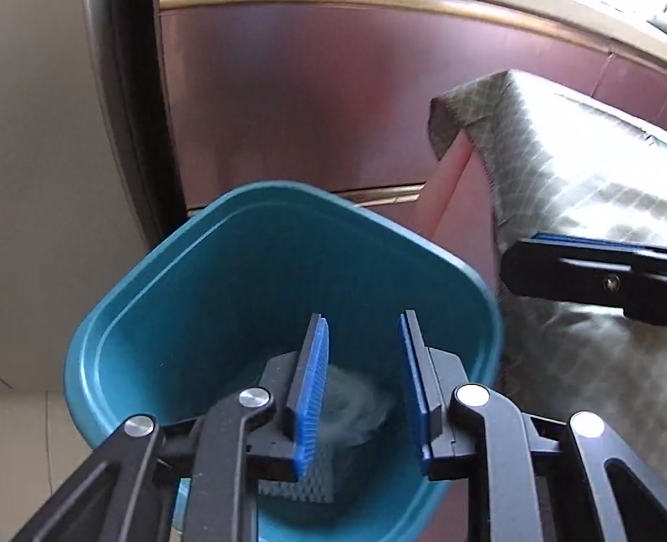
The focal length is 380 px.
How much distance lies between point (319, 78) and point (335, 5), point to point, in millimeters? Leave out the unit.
99
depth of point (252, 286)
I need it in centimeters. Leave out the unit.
29.9
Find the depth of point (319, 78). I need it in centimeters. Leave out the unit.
43.0
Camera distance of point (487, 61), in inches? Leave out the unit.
18.0
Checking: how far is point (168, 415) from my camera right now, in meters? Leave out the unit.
0.261
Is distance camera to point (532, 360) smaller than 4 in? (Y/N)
N.
